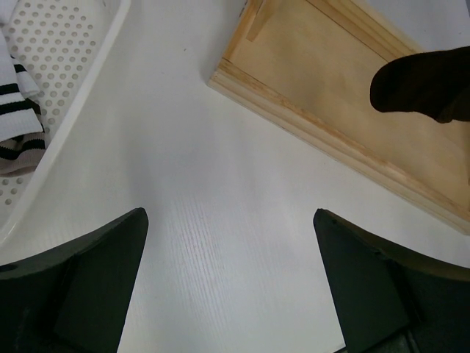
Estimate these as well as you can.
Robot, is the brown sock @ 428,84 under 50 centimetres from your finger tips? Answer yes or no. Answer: yes
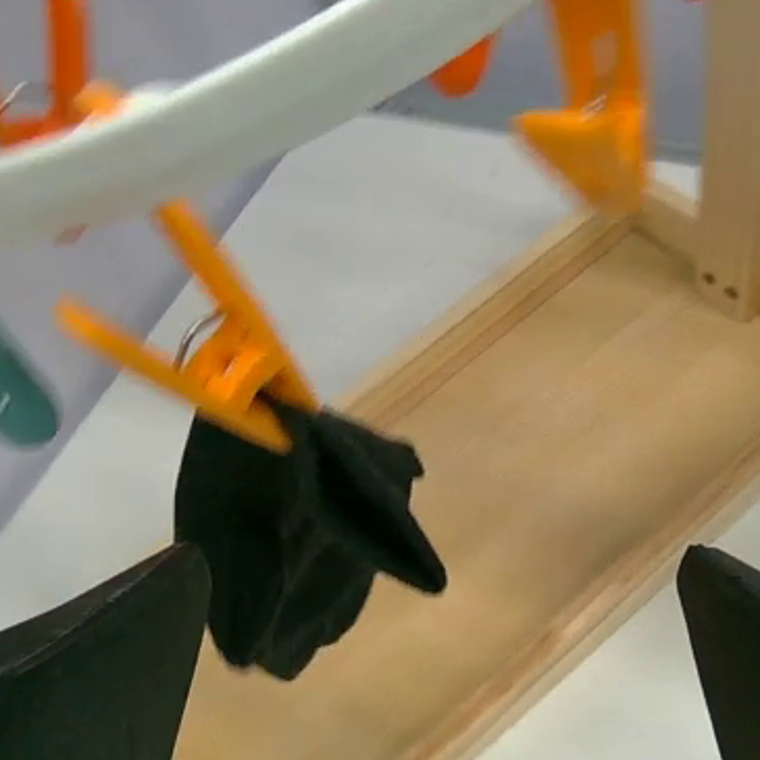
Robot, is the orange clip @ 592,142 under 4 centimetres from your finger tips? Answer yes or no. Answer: no
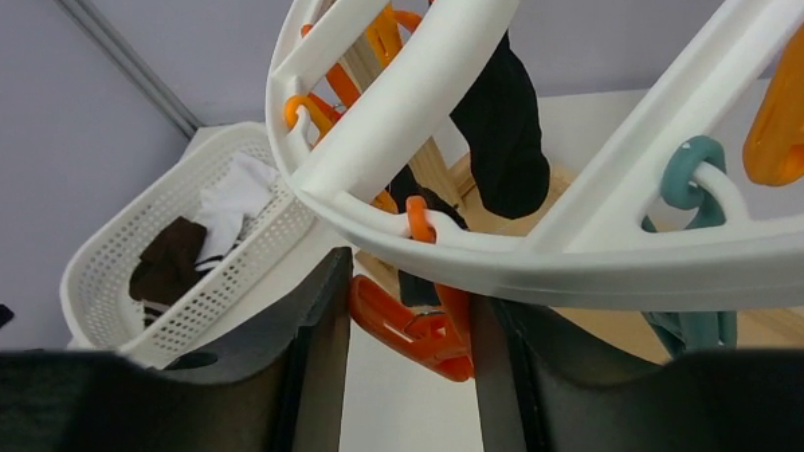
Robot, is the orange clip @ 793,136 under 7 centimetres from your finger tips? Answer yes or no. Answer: no
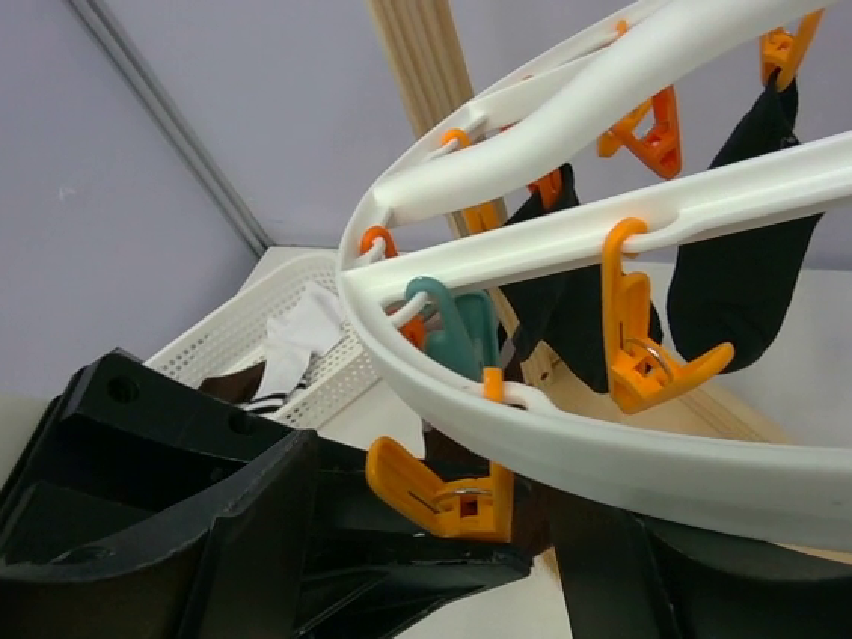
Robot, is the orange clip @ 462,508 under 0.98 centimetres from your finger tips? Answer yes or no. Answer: no
